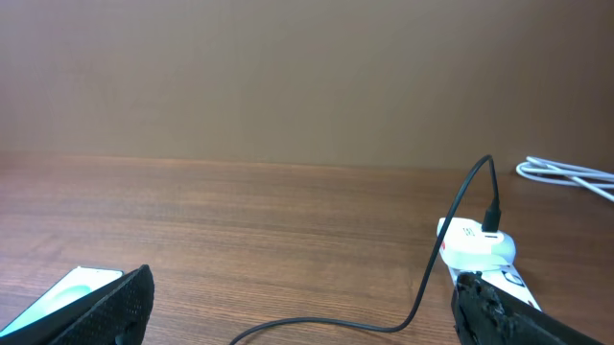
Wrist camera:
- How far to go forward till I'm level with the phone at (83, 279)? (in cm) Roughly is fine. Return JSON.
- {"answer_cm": 20}
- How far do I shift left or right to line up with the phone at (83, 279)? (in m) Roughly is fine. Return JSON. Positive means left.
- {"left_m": 0.25}
